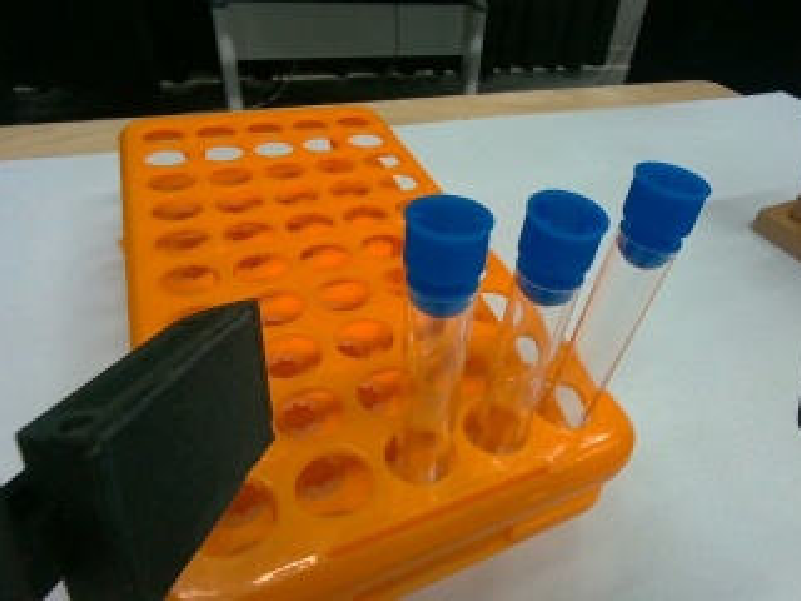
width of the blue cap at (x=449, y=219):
14 mm
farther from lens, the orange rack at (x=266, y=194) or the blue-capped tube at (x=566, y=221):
The orange rack
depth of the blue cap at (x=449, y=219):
100 mm
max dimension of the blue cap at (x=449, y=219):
22 mm
